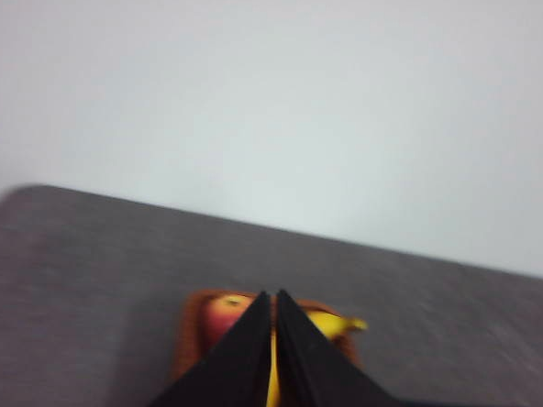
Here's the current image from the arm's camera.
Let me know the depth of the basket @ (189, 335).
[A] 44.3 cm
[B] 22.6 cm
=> A
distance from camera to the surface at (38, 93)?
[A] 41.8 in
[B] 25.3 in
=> B
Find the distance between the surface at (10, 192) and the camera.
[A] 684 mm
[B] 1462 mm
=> A
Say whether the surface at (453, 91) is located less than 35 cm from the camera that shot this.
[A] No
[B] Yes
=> A
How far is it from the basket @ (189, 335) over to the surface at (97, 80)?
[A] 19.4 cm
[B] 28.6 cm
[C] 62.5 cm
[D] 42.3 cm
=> D
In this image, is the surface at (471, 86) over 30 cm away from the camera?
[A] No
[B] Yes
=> B
